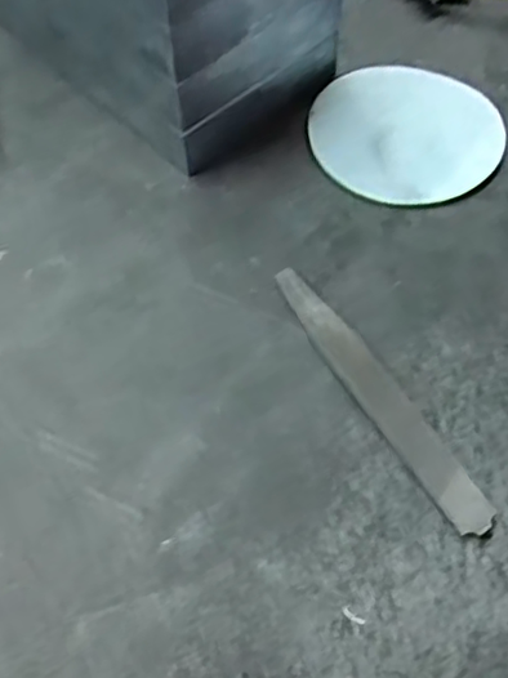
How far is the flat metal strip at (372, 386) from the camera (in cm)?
38.3
